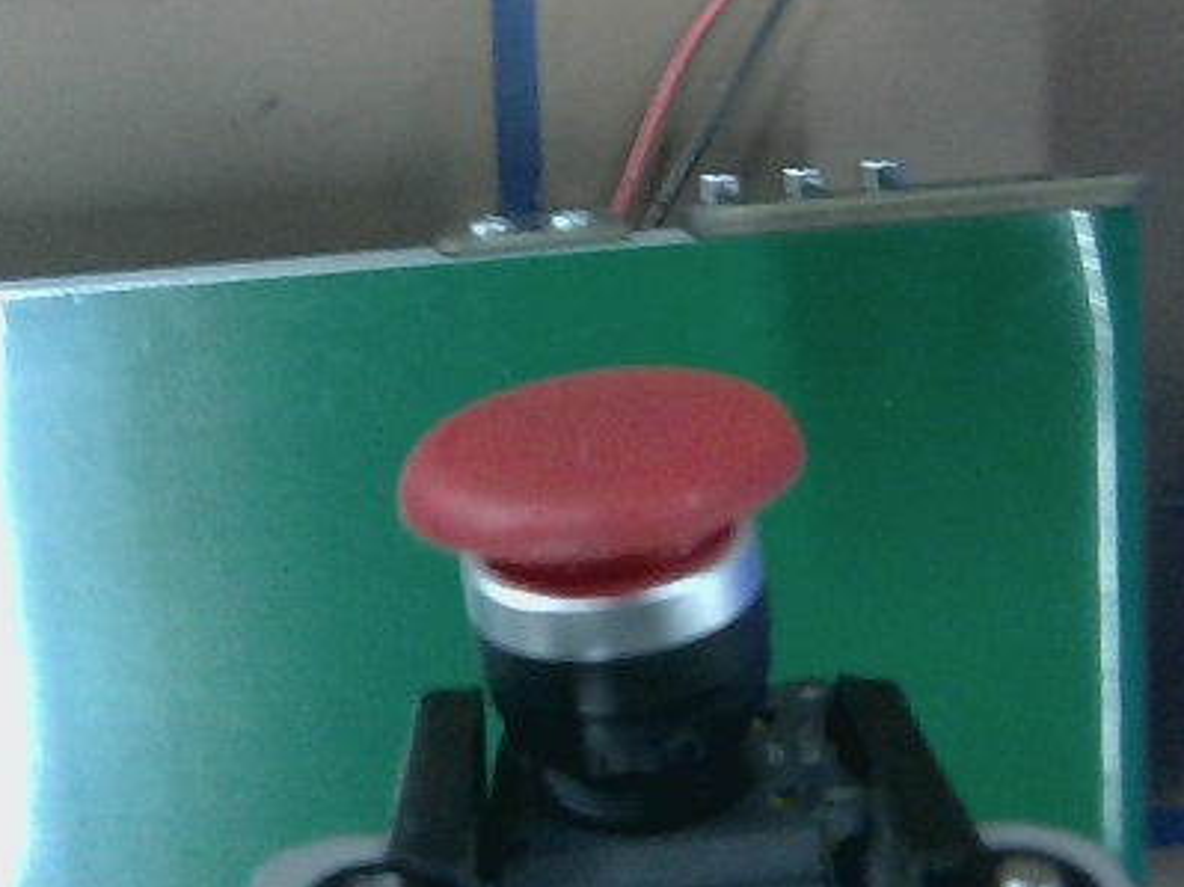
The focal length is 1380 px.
(1) Estimate the actual length of the red button.
Solution: 4.3 cm.
(2) If I'm looking through this camera, how far away is the red button?
Solution: 13.9 cm.
